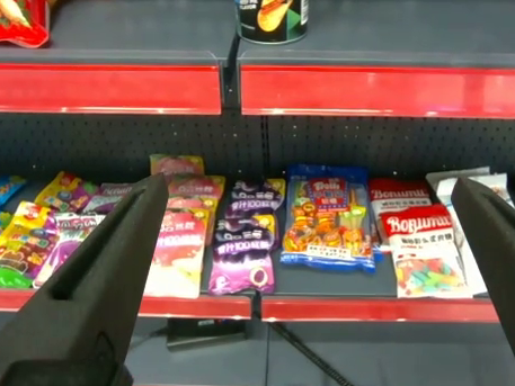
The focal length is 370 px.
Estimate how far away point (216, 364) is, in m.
0.852
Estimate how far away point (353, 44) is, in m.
0.316
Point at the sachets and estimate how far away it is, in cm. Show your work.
Location: (331, 222)
Opposite edges: (287, 214), (370, 219)
Span in pixels = √((370 − 287)² + (219 − 214)²) = 83 px
Real span ≈ 14.8 cm
Depth = focal length × real span / span in pixels = 370 × 14.8 / 83 = 66.0 cm
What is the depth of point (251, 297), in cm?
58.2
